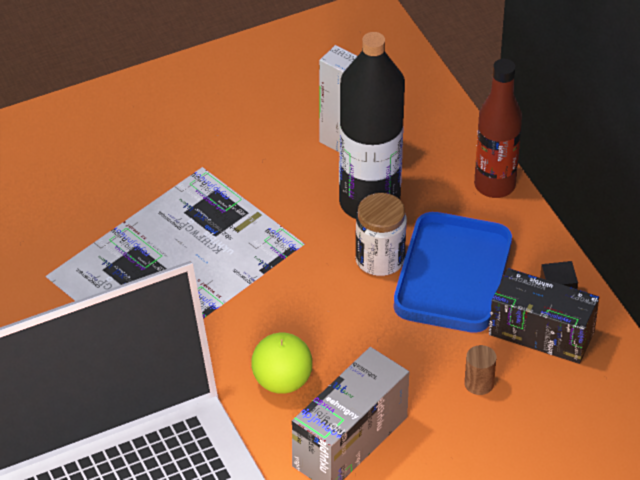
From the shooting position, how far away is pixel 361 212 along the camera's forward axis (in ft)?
11.119

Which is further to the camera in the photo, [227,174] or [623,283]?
[623,283]

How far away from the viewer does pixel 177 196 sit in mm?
3550

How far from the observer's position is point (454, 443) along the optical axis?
128.16 inches

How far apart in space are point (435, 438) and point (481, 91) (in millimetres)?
1727

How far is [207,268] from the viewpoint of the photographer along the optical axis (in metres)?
3.458

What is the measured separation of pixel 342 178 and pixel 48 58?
1.593 metres

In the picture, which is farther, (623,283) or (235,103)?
(623,283)

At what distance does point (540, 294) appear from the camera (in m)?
3.331

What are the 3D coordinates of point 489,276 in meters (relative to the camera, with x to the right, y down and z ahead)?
(0.234, 0.050, 3.446)

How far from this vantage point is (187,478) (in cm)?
320.0

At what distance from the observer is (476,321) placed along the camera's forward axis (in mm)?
3370

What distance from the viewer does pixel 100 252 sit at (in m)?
3.478

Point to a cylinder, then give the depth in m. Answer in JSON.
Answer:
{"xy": [480, 370], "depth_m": 3.271}

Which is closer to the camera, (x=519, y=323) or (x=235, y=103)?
(x=519, y=323)

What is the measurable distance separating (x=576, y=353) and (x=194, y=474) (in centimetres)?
54.1

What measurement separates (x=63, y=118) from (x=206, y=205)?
276mm

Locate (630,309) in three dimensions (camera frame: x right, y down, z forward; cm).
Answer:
(49.3, 11.0, 395.9)
